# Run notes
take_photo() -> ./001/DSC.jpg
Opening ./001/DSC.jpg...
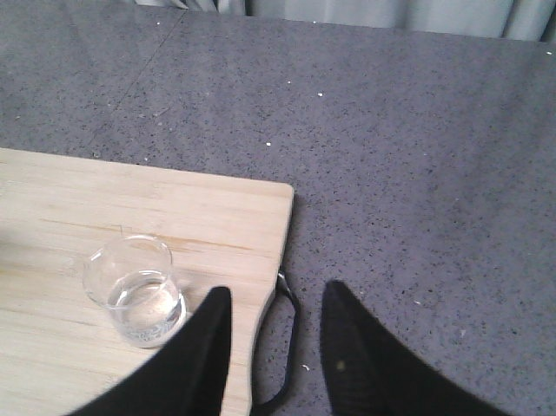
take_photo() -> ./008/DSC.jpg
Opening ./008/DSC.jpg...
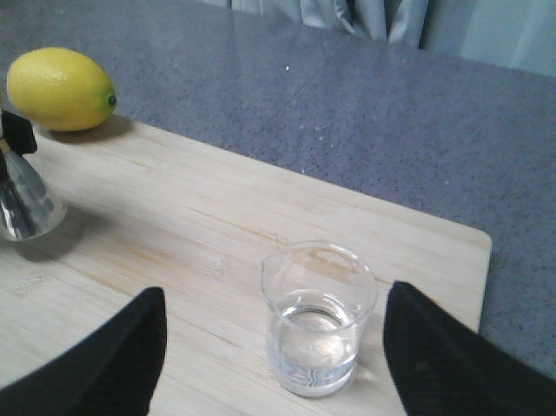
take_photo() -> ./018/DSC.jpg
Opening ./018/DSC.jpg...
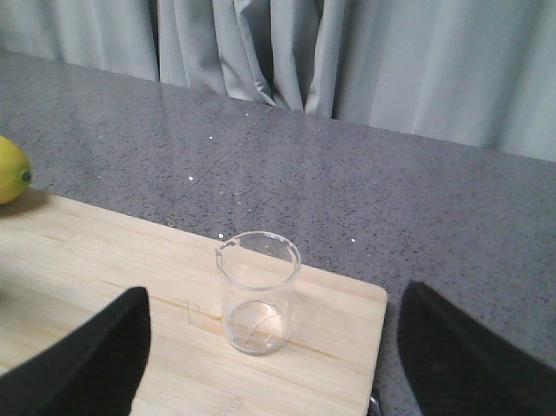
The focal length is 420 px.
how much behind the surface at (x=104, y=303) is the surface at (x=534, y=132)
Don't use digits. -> twenty-five centimetres
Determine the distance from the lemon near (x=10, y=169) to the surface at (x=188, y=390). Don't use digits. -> twenty-three centimetres
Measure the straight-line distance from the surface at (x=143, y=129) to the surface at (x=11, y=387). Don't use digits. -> fifty-one centimetres
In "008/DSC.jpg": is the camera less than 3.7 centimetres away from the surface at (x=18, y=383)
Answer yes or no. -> no
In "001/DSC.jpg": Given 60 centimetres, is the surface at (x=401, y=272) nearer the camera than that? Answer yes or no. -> yes
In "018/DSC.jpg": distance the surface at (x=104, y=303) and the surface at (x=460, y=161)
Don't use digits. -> forty-three centimetres
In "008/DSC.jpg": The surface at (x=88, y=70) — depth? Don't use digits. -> thirty-three centimetres
